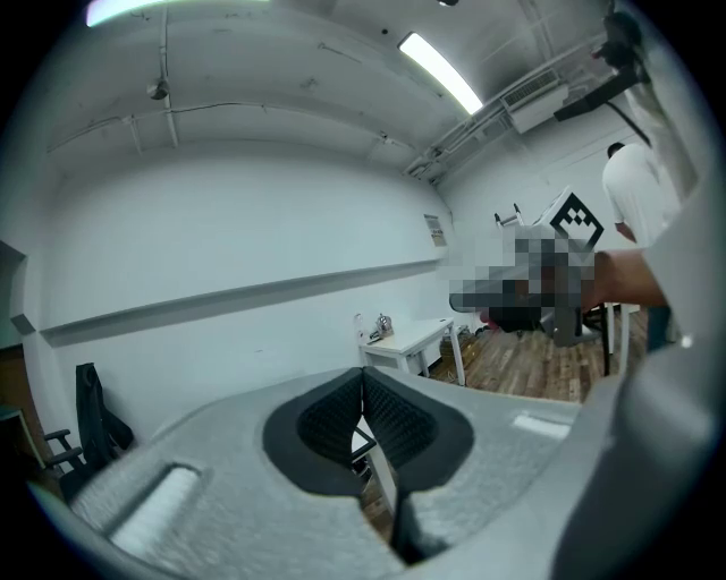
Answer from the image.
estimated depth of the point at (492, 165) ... 2.0 m
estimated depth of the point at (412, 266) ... 2.2 m
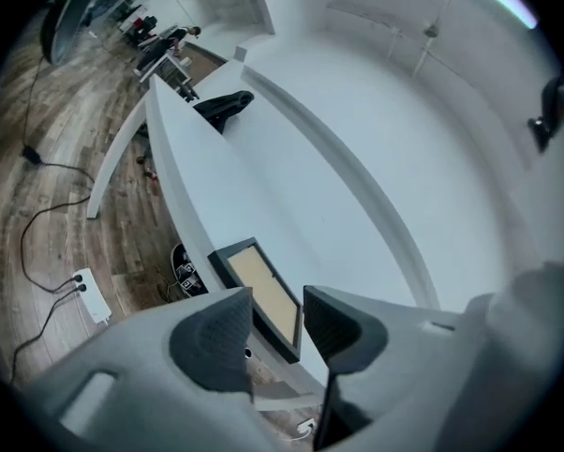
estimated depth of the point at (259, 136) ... 1.3 m
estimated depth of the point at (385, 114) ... 0.9 m
